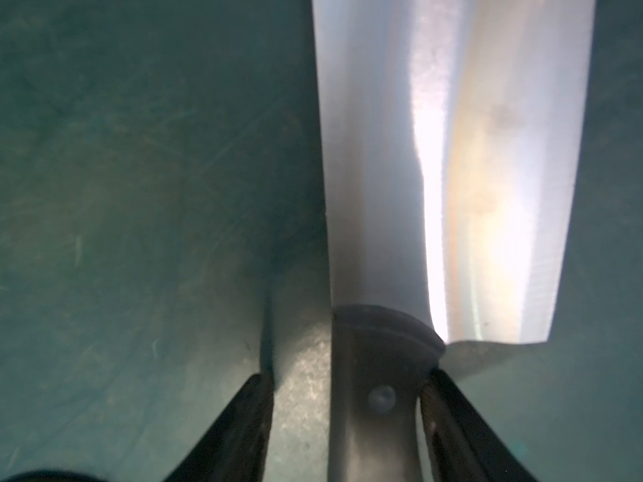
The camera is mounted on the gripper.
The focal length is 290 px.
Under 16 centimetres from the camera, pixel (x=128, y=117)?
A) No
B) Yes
B
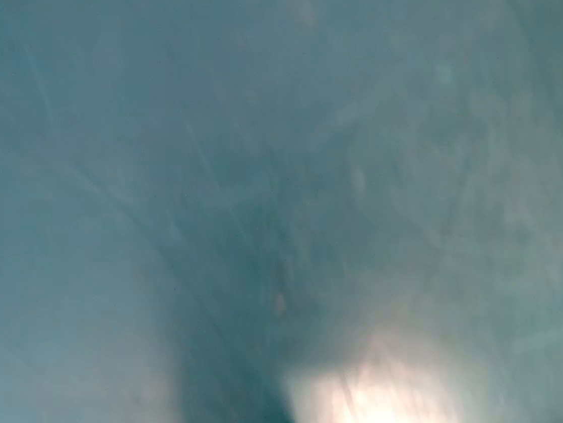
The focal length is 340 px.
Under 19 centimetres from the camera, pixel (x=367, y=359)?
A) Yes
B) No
A
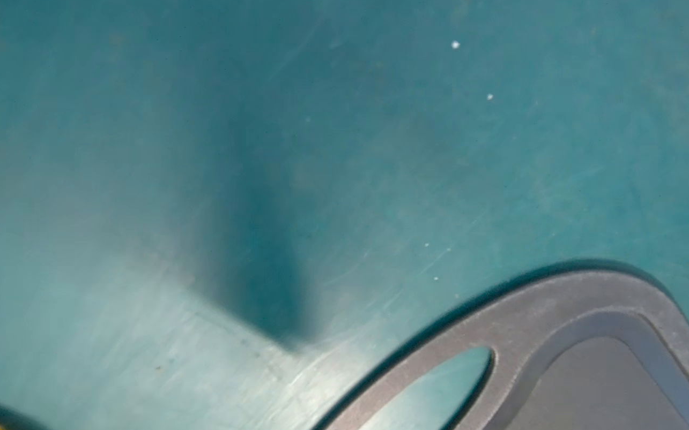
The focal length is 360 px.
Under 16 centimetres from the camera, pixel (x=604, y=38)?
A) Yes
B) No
A
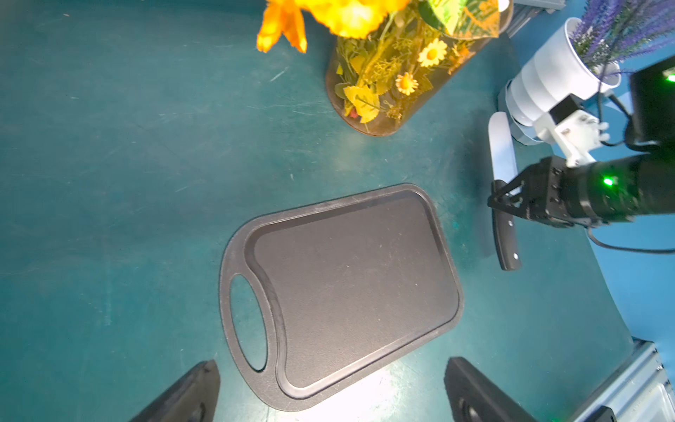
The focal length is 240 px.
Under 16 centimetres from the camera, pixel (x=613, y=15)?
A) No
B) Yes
A
